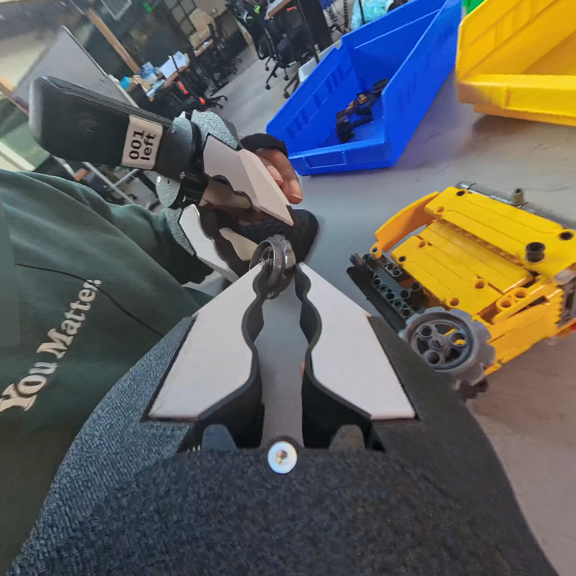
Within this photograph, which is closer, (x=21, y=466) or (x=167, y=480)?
(x=167, y=480)

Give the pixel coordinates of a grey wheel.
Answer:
[272,272]

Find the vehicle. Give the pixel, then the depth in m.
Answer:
[477, 269], 0.154 m

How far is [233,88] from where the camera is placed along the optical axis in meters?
4.854

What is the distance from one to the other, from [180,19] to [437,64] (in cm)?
709.3

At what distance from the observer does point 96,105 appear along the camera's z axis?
0.550ft

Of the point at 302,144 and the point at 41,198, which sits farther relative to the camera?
the point at 302,144

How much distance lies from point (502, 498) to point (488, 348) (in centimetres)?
7.6

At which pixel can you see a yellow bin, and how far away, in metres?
(527, 65), 0.334 metres

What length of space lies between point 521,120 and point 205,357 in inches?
17.28

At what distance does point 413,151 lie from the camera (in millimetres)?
378

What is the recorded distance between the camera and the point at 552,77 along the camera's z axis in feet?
0.818

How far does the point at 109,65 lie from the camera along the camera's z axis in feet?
15.993

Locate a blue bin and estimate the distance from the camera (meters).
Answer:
[394,82], 0.309 meters

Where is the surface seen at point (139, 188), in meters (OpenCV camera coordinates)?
(-2.223, -1.473, 3.849)

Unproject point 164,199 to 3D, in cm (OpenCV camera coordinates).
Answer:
(-11.0, -7.8, 22.9)

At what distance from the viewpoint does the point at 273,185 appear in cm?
16.2

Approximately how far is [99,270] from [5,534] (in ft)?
0.656

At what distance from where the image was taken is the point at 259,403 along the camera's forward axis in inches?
10.49

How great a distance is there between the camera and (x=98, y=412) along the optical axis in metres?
0.063

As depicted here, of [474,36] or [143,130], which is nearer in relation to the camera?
[143,130]
